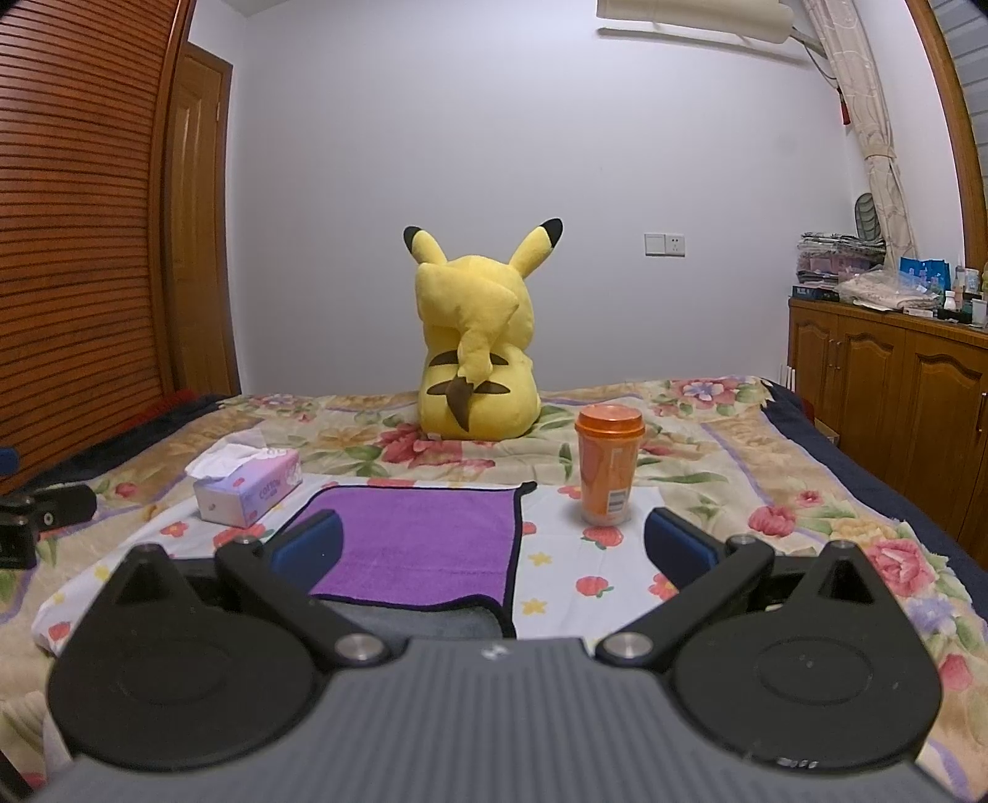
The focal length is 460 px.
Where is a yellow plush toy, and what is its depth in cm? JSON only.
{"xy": [478, 391], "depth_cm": 83.9}
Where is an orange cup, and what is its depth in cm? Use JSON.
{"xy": [612, 430], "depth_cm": 49.0}
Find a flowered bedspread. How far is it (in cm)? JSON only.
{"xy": [725, 469], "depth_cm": 67.6}
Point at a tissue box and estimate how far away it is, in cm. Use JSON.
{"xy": [234, 500], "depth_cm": 50.4}
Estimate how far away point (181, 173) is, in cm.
142.8
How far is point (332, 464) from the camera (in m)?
0.78
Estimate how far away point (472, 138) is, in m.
1.64
